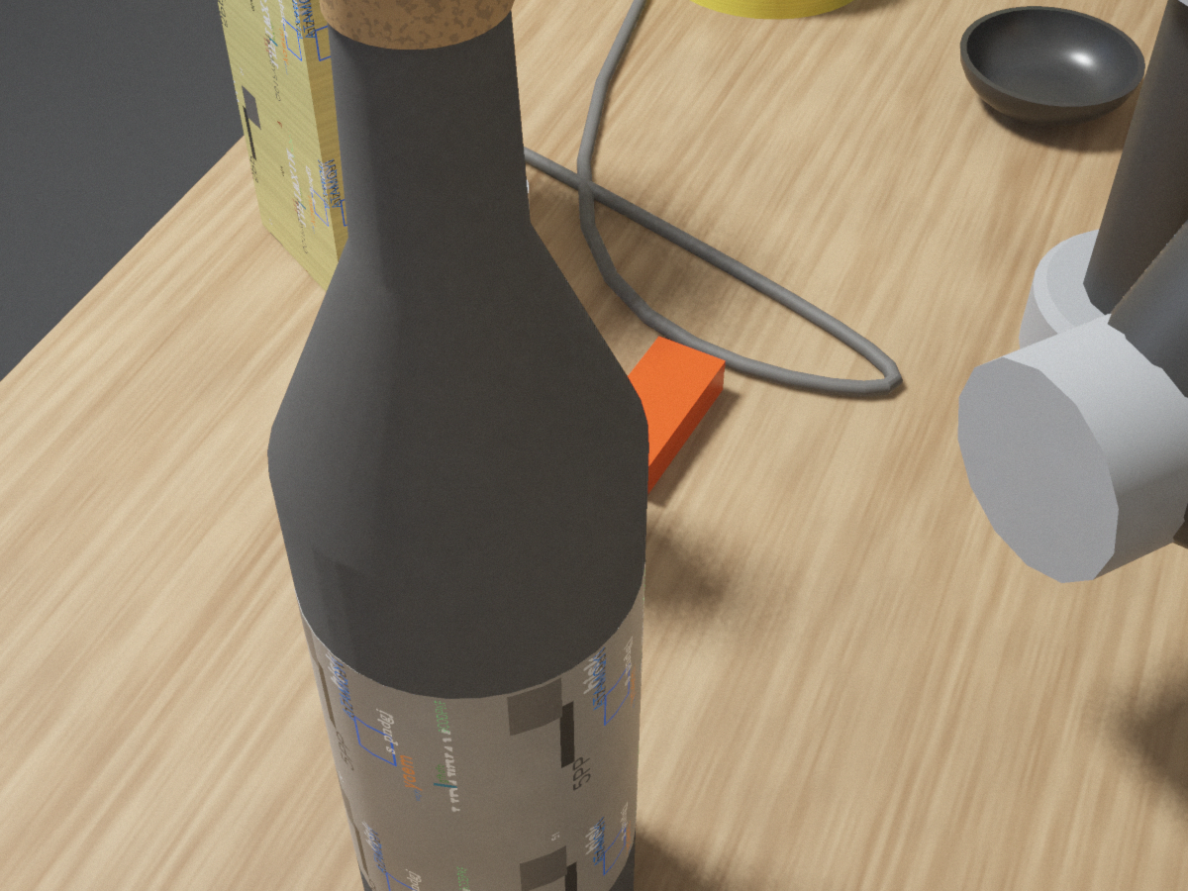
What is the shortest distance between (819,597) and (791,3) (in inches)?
14.15

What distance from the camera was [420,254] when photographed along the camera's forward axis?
254 mm

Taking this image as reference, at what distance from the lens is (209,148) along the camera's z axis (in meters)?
1.884

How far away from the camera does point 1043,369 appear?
38.9 centimetres

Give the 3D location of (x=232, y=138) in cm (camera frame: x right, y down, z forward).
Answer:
(-44.5, -37.8, 189.9)

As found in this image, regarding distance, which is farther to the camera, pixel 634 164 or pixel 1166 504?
pixel 634 164

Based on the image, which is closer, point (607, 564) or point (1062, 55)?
point (607, 564)

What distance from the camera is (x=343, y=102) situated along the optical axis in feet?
0.792

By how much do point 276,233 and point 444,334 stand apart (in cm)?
39.6

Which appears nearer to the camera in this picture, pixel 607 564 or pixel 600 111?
pixel 607 564

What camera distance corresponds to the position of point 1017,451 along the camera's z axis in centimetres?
41.1

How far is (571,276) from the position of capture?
2.058 feet

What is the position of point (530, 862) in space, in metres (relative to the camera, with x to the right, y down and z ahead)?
(-0.015, 0.098, 0.361)

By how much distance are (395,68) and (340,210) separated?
354 mm

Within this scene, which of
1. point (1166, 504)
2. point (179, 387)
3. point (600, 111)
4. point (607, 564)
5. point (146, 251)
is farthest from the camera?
point (600, 111)

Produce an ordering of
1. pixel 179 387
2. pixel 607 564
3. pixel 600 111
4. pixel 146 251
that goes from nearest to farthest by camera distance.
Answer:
pixel 607 564, pixel 179 387, pixel 146 251, pixel 600 111

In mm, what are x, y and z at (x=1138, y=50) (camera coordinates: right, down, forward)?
(246, -178, 697)

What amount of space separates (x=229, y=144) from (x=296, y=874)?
156.9 centimetres

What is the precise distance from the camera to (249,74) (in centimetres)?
58.0

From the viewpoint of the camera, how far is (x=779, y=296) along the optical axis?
61.1 centimetres

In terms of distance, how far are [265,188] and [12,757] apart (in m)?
0.255

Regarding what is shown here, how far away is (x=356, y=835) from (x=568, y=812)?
0.062m

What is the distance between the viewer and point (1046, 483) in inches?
15.89
